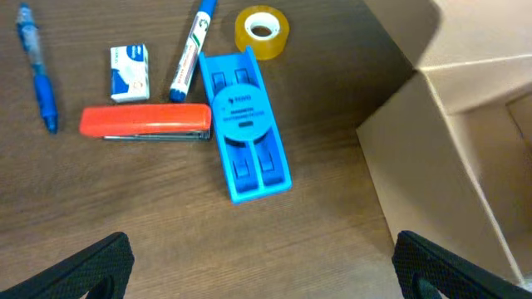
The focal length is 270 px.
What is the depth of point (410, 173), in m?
0.205
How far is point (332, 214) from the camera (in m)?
0.244
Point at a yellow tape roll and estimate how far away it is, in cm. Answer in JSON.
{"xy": [262, 31], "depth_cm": 29.3}
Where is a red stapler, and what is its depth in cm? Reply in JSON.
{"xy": [146, 122], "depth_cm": 21.1}
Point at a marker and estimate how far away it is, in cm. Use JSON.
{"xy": [190, 50], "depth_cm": 25.8}
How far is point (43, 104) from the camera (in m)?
0.230
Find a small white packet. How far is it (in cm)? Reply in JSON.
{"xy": [130, 72], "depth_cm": 24.2}
